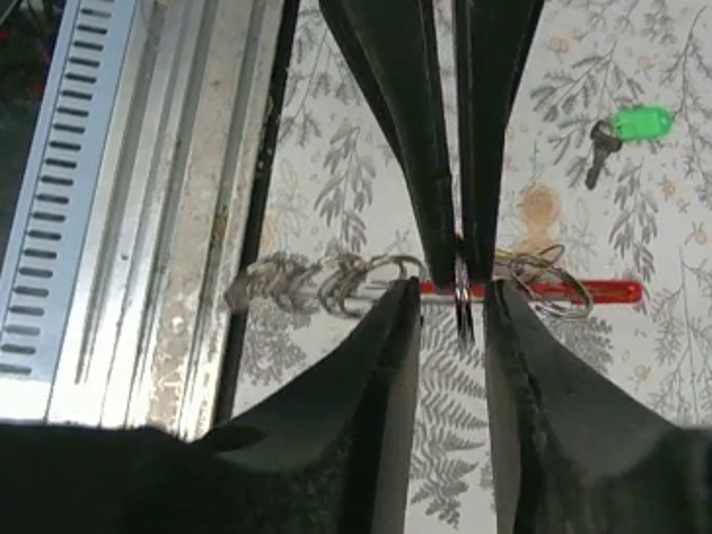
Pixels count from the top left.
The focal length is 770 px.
### How far does the camera sit from the point at (69, 94)?
[1] 11.3 inches [2] 6.7 inches [3] 19.0 inches
3

### How far does the camera sit from the point at (507, 200)?
[1] 20.0 inches [2] 14.2 inches
1

### How far does the camera sit from the point at (267, 133)?
[1] 12.3 inches [2] 19.7 inches
2

### How far does the camera sit from the point at (435, 319)?
[1] 19.4 inches [2] 30.2 inches [3] 47.0 inches [4] 12.5 inches
1

### How far does the camera sit from the point at (102, 243)?
[1] 18.7 inches [2] 87.8 inches [3] 52.4 inches [4] 31.3 inches
1

